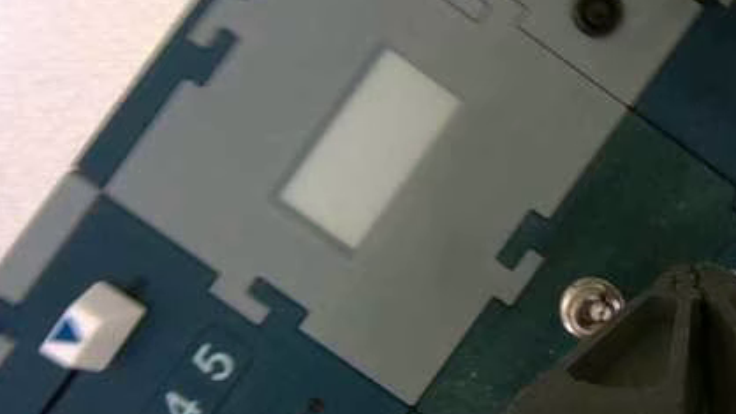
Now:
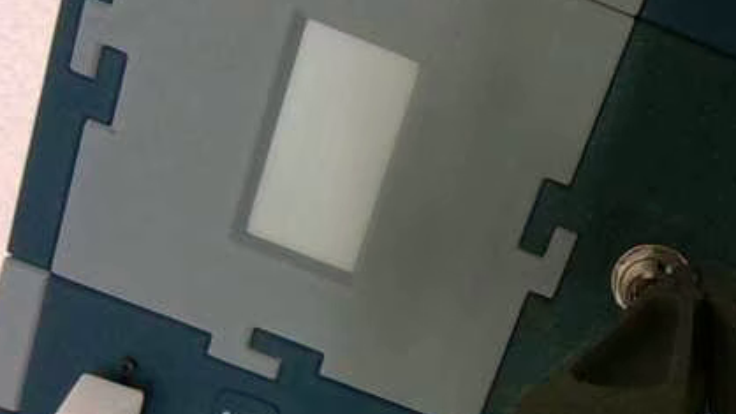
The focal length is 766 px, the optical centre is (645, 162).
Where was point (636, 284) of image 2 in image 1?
[580, 309]
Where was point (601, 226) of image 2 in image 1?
[564, 256]
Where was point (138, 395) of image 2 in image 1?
[141, 310]
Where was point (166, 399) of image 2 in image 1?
[158, 322]
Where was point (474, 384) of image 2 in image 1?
[426, 366]
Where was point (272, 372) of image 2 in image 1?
[258, 318]
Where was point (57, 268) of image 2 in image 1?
[109, 190]
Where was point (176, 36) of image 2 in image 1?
[283, 35]
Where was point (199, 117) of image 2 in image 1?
[277, 98]
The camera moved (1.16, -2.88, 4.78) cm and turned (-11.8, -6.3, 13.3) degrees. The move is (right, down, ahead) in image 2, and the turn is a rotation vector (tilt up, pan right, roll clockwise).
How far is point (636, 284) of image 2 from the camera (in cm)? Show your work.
Match in image 1: (580, 309)
Lens distortion: small
Without the rotation = (580, 309) rotated by (11.8, 6.3, -13.3) degrees = (681, 152)
Shift in y = 152 - 284 = -132 px
Pixels from centre = 152 - 162 = -10 px
Depth = (focal length * move down - pixels from centre * move ahead) / shift = (766 * (-2.88) - (-10) * 4.78) / (-132) = (-2206.08 - (-47.8)) / (-132) = -2158.28 / (-132) = 16.4 cm
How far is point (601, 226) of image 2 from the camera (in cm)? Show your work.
Match in image 1: (564, 256)
Lens distortion: small
Without the rotation = (564, 256) rotated by (11.8, 6.3, -13.3) degrees = (654, 105)
Shift in y = 105 - 226 = -121 px
Pixels from centre = 105 - 162 = -57 px
Depth = (focal length * move down - pixels from centre * move ahead) / shift = (766 * (-2.88) - (-57) * 4.78) / (-121) = (-2206.08 - (-272.46)) / (-121) = -1933.62 / (-121) = 16.0 cm
